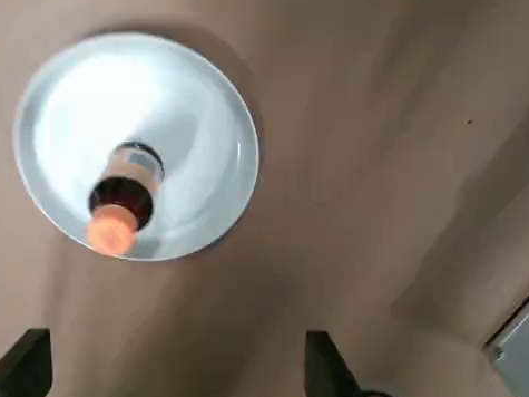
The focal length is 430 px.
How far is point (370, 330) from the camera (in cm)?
43.7
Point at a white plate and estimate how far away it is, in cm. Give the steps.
Position in the image: (118, 87)
Opposite edges: (19, 108), (254, 184)
Apparent span = sqrt((254 - 19)**2 + (184 - 108)**2) = 247 px
Actual span ~ 18.5 cm
Distance = focal length * actual span / apparent span = 430 * 18.5 / 247 = 32.2 cm
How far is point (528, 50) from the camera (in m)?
0.306
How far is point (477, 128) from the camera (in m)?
0.334
